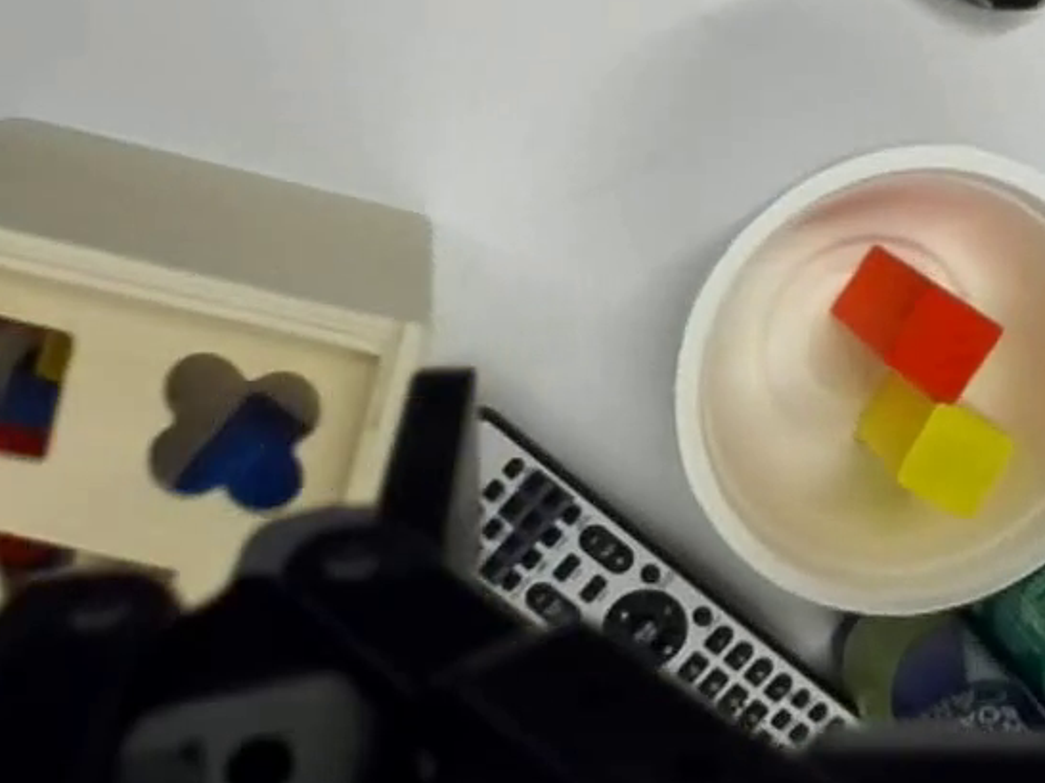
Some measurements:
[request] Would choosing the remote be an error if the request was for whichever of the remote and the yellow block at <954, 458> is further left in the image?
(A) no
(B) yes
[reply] (A) no
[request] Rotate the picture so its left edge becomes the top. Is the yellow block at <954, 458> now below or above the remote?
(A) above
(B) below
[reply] (B) below
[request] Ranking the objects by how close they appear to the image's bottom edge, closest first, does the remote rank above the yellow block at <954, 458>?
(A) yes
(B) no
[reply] (A) yes
